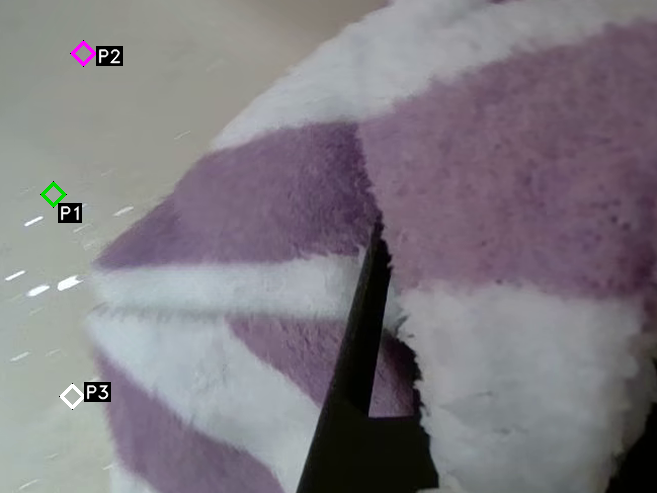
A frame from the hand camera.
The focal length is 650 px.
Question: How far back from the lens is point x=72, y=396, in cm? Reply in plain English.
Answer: 20.8cm, roughly.

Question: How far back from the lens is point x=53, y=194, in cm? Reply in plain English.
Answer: 22.1cm or so.

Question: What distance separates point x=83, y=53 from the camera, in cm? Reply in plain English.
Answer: It's roughly 21.1cm from the lens.

